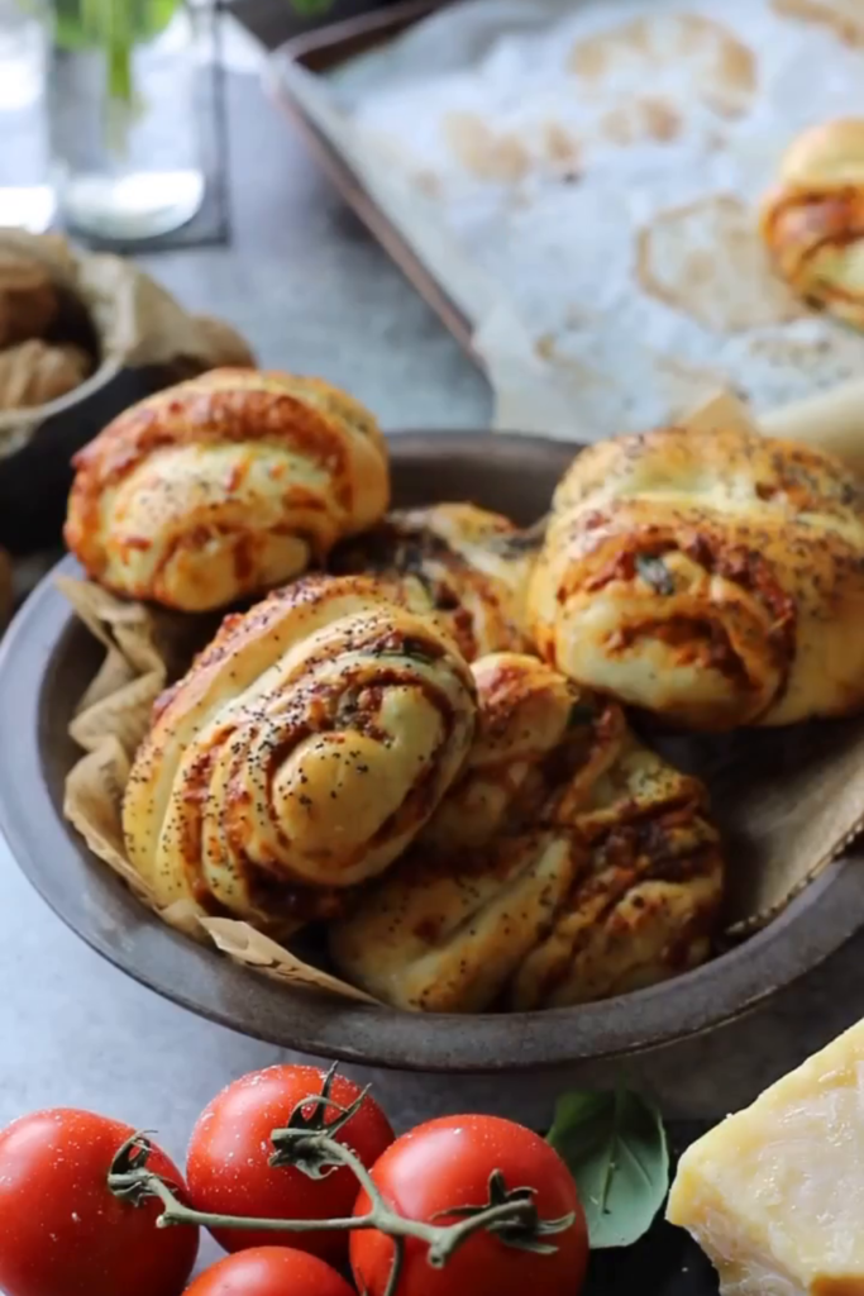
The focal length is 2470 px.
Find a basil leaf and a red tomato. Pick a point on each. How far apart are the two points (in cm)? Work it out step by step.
Basil leaf: pixel (612, 1162), depth ≈ 55.7 cm
Red tomato: pixel (252, 1148), depth ≈ 52.1 cm
Offset across the image ≈ 7.9 cm
Depth offset = 55.7 − 52.1 = 3.6 cm
Straight-line distance = √(offset across the image² + depth offset²) = √(7.9² + 3.6²) = 8.7 cm
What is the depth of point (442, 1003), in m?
0.568
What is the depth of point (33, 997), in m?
0.638
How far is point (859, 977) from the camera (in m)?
0.631
